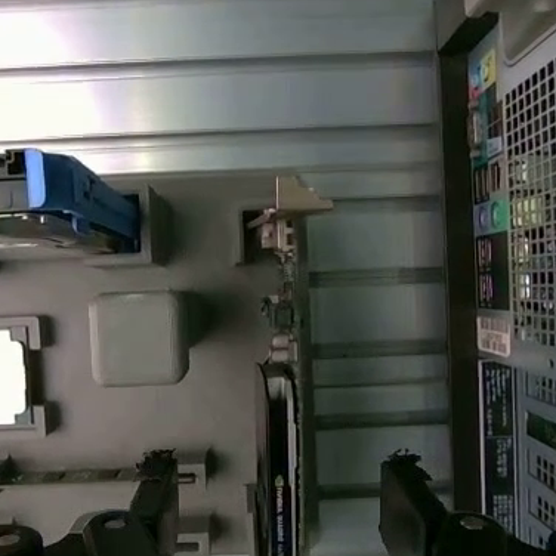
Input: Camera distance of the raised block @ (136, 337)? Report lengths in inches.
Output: Depth: 6.9 inches.
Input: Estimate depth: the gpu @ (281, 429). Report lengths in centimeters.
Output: 24.1 centimeters or so.
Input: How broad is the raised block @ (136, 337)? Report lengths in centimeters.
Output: About 2.8 centimeters.
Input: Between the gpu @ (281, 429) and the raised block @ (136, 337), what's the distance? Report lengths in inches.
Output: 3.6 inches or so.
